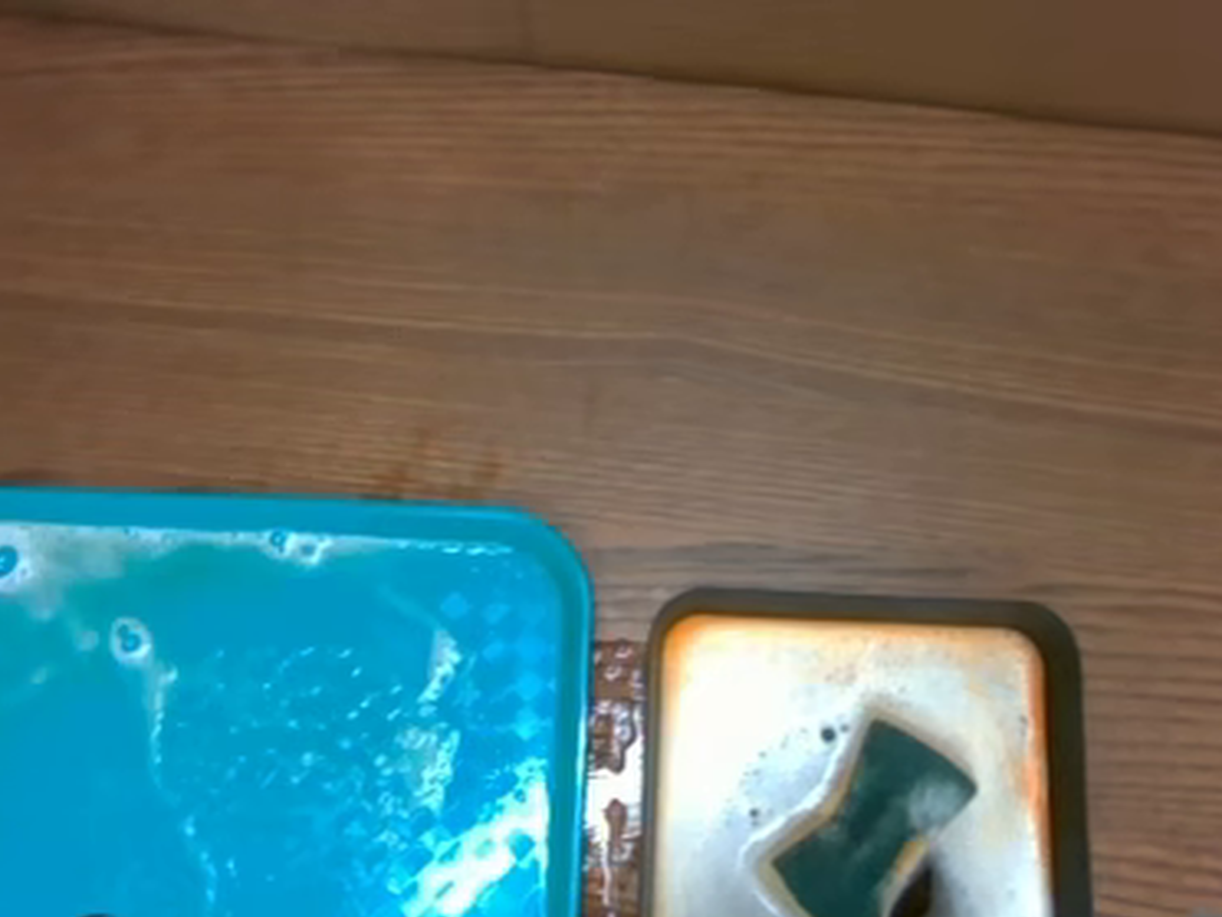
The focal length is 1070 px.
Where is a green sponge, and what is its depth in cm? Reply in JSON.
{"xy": [839, 866], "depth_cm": 44.2}
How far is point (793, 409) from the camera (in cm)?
52.6
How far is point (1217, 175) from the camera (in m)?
0.560
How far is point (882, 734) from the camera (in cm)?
45.4
